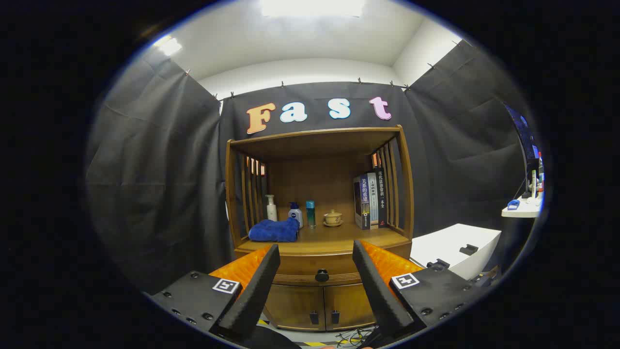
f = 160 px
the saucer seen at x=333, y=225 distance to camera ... 0.707 m
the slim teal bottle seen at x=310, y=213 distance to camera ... 0.726 m
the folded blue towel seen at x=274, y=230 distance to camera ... 0.516 m
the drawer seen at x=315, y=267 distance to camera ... 0.408 m
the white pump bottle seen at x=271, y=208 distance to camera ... 0.731 m
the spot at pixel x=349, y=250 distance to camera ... 0.415 m
